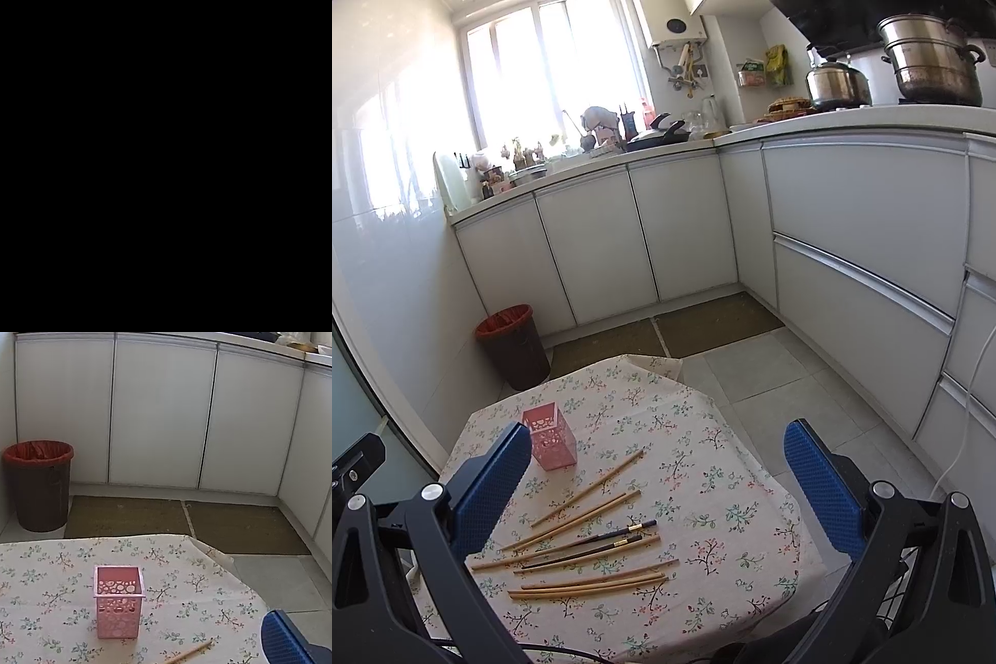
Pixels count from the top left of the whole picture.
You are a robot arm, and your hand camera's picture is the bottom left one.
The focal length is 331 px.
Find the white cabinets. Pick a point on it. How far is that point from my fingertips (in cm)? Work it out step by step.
Where the fingertips would meet: pixel (129, 609), depth: about 13.1 cm
White cabinets: pixel (161, 415), depth: about 128.4 cm
Ahead = object depth - fingertip depth = 128.4 - 13.1 = 115.3 cm
Right of the fingertips: about 12.4 cm
Down from the fingertips: about -47.4 cm
Straight-line distance = sqrt(ahead^2 + right^2 + down^2) = sqrt(115.3^2 + 12.4^2 + (-47.4)^2) = 125.3 cm
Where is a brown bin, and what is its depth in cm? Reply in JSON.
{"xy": [37, 485], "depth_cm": 113.6}
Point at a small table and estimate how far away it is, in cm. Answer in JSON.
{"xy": [23, 568], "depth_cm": 66.2}
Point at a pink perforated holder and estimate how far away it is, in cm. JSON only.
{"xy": [117, 610], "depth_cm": 49.4}
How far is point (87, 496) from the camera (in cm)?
150.7
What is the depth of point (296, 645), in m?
0.09
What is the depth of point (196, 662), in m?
0.49
